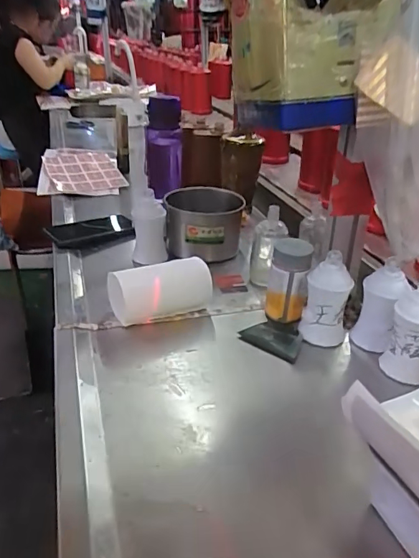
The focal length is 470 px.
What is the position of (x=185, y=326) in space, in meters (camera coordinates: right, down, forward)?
(-0.034, 0.066, 0.646)

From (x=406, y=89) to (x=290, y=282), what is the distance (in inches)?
10.26

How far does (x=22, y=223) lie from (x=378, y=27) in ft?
4.803

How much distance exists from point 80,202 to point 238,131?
400 mm

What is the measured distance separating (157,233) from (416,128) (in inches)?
16.94

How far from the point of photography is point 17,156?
244.8 cm

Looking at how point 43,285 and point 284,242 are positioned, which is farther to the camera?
point 43,285

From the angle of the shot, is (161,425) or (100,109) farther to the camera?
(100,109)

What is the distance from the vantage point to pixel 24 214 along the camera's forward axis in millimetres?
1694

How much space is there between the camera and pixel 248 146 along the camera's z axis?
3.124 ft

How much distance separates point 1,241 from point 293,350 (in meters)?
1.092

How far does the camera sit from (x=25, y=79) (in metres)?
2.208

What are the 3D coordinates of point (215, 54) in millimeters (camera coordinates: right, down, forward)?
(32, -1161, 2417)

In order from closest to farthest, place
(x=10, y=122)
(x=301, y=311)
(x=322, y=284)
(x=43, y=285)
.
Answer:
(x=322, y=284) < (x=301, y=311) < (x=43, y=285) < (x=10, y=122)

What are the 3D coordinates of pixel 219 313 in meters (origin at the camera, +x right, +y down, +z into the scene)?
(0.014, 0.049, 0.667)

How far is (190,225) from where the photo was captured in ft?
2.517

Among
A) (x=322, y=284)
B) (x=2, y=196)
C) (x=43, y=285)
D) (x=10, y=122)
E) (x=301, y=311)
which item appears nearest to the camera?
(x=322, y=284)

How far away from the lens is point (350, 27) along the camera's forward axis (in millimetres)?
449

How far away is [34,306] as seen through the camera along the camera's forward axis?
75.07 inches

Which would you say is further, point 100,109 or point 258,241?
point 100,109

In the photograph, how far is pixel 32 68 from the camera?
239.8 centimetres

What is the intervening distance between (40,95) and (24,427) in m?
1.560

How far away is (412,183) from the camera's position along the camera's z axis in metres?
0.479
